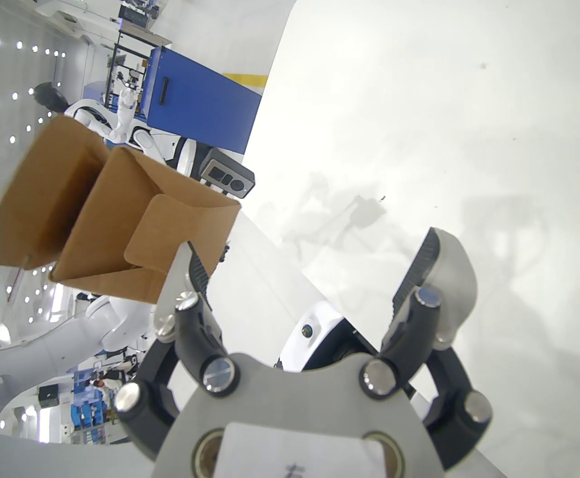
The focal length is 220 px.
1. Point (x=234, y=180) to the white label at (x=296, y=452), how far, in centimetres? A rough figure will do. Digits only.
27
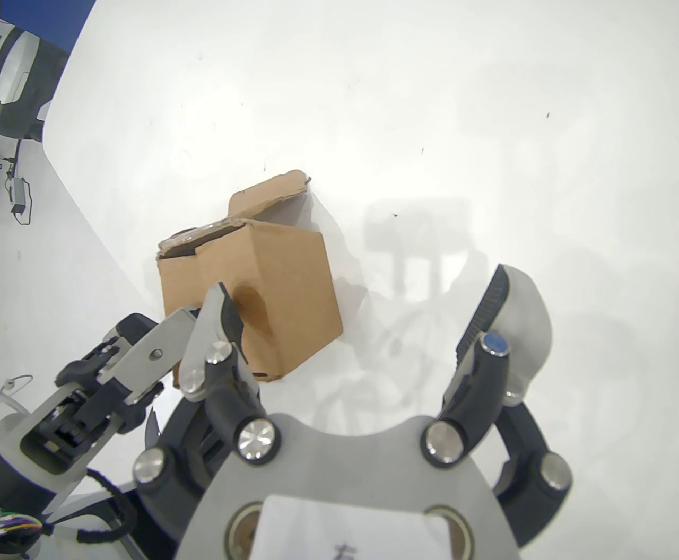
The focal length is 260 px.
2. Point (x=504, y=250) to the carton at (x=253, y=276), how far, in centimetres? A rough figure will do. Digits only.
15
